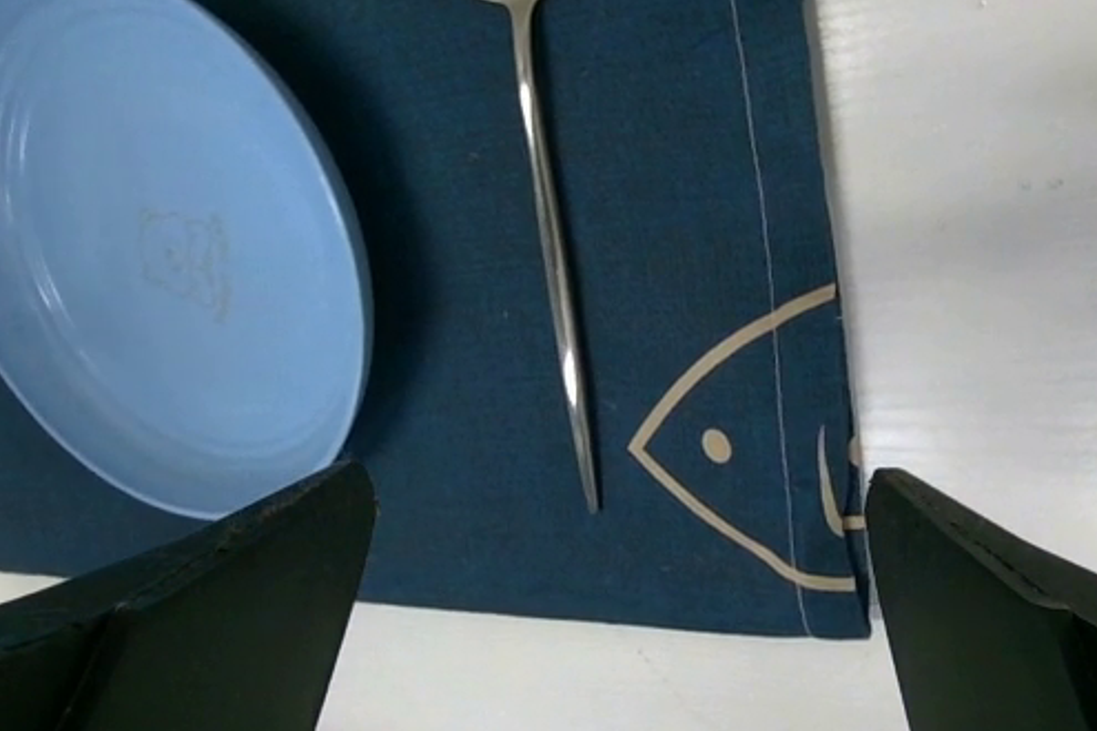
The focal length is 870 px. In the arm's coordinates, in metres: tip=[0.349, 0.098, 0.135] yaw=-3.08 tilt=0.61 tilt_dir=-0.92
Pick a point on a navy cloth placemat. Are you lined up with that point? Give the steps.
Navy cloth placemat: at (677, 65)
Spot straight below the gripper: (781, 303)
Error right in the image ≈ -0.032 m
Error up in the image ≈ 0.065 m
Image right, in the arm's axes = (cos(yaw), sin(yaw)) = (cos(-3.08), sin(-3.08)) = (-0.998, -0.062)
Image up, in the arm's axes = (-sin(yaw), cos(yaw)) = (0.062, -0.998)
Move = error right * image right + error up * image up = -0.032 * (-0.998, -0.062) + 0.065 * (0.062, -0.998) = (0.036, -0.063) m
Goal = tip + move = (0.349, 0.098) + (0.036, -0.063) = (0.385, 0.035) m
Length of the move = sqrt(0.036^2 + (-0.063)^2) = 0.073 m
Lined up (within 0.02 m)? 0.073 >= 0.02, so no
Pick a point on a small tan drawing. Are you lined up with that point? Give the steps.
Small tan drawing: at (714, 441)
Spot straight below the gripper: (781, 303)
Error right in the image ≈ -0.019 m
Error up in the image ≈ -0.047 m
Image right, in the arm's axes = (cos(yaw), sin(yaw)) = (cos(-3.08), sin(-3.08)) = (-0.998, -0.062)
Image up, in the arm's axes = (-sin(yaw), cos(yaw)) = (0.062, -0.998)
Move = error right * image right + error up * image up = -0.019 * (-0.998, -0.062) + (-0.047) * (0.062, -0.998) = (0.016, 0.048) m
Goal = tip + move = (0.349, 0.098) + (0.016, 0.048) = (0.365, 0.146) m
Length of the move = sqrt(0.016^2 + 0.048^2) = 0.051 m
Lined up (within 0.02 m)? 0.051 >= 0.02, so no
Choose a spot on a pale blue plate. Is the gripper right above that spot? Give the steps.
Pale blue plate: at (145, 224)
Spot straight below the gripper: (781, 303)
Error right in the image ≈ -0.242 m
Error up in the image ≈ 0.006 m
Image right, in the arm's axes = (cos(yaw), sin(yaw)) = (cos(-3.08), sin(-3.08)) = (-0.998, -0.062)
Image up, in the arm's axes = (-sin(yaw), cos(yaw)) = (0.062, -0.998)
Move = error right * image right + error up * image up = -0.242 * (-0.998, -0.062) + 0.006 * (0.062, -0.998) = (0.242, 0.009) m
Goal = tip + move = (0.349, 0.098) + (0.242, 0.009) = (0.591, 0.107) m
Length of the move = sqrt(0.242^2 + 0.009^2) = 0.242 m
Lined up (within 0.02 m)? 0.242 >= 0.02, so no
